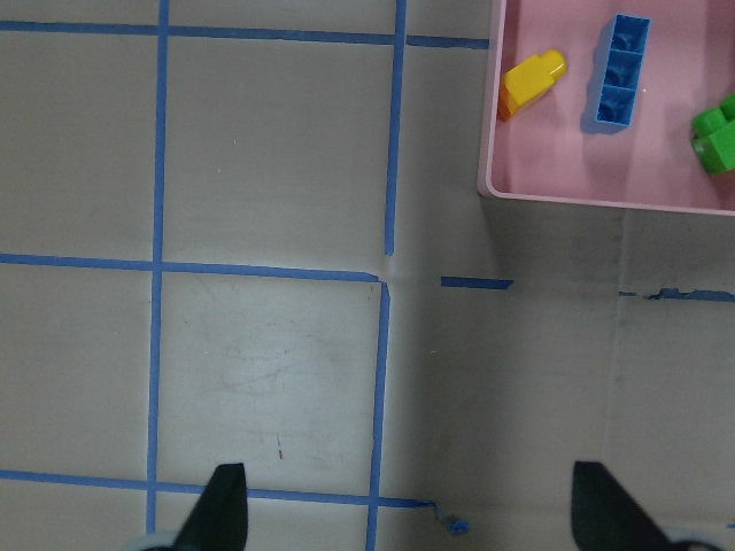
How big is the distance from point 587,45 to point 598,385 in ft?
1.122

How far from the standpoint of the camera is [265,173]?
1.788ft

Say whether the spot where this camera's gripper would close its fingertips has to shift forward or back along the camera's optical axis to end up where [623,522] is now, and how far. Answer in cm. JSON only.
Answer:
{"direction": "back", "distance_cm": 4.5}

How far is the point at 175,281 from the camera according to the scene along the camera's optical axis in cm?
55.7

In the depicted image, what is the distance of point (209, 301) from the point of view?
1.828ft

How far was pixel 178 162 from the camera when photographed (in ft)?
1.794

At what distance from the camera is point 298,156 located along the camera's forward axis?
54.3 cm

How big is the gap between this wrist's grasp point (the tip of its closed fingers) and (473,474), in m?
0.438

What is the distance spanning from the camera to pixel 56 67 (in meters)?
0.543

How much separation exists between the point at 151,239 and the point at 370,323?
244mm

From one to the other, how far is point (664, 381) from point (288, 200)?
42.9cm

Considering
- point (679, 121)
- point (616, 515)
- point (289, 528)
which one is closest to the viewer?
point (616, 515)

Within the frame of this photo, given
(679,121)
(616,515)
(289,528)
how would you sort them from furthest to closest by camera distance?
(289,528) > (679,121) > (616,515)

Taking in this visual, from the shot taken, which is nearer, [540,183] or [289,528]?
[540,183]

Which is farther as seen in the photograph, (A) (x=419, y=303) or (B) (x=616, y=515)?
(A) (x=419, y=303)

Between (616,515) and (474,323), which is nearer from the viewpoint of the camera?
(616,515)

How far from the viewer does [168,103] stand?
0.542 metres

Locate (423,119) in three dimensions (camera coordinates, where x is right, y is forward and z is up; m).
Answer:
(0.053, 0.536, 0.159)

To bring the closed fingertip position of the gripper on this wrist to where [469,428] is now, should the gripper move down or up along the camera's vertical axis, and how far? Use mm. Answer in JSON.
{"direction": "down", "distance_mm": 101}

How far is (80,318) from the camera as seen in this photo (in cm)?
56.3

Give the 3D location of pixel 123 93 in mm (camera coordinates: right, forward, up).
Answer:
(-252, 543, 188)

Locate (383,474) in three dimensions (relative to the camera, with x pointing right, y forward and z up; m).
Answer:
(0.013, 0.564, -0.209)

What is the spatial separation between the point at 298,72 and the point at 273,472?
0.416 meters

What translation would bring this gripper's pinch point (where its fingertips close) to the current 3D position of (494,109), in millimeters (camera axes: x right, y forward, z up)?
(90, 279, 196)

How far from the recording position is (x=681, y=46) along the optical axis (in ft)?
1.710

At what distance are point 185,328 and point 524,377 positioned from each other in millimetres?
357

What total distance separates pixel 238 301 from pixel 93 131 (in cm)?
22.9
